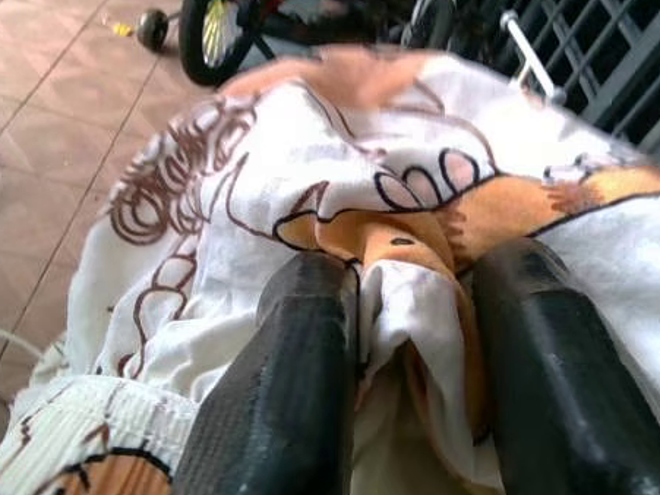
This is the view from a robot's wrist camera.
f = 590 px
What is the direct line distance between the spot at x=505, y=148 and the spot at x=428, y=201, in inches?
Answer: 1.0
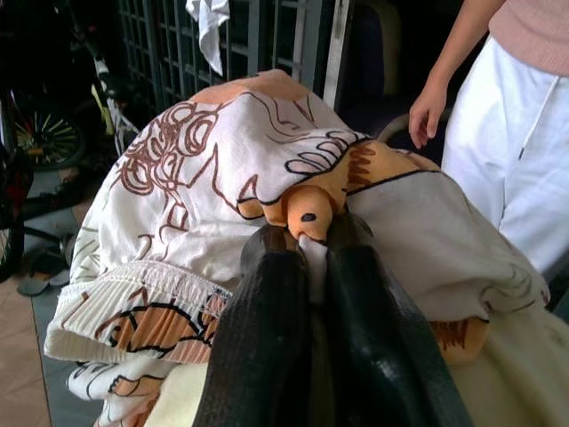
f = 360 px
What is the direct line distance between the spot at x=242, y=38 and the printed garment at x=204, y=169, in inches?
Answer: 40.2
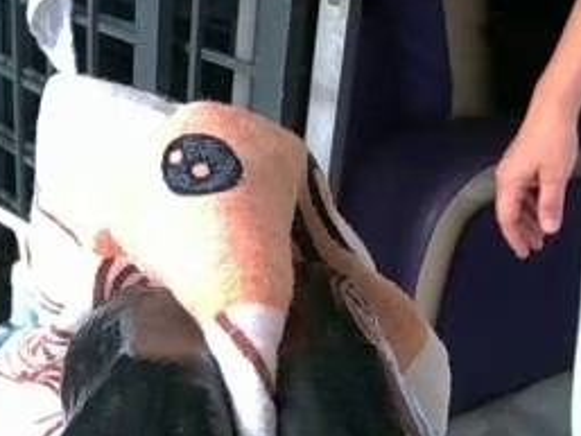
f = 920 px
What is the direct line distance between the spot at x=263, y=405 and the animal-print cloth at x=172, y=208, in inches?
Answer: 0.9
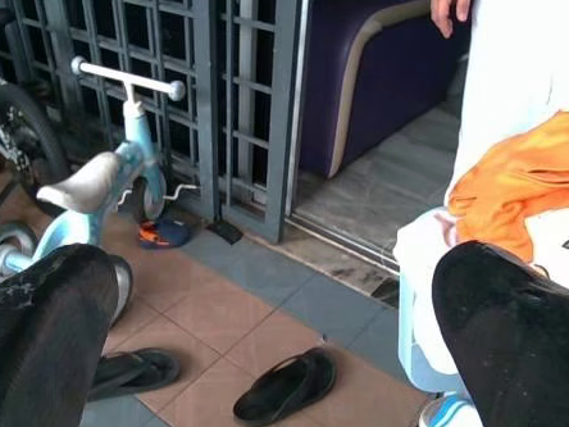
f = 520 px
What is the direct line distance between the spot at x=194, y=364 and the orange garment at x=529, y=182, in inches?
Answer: 33.1
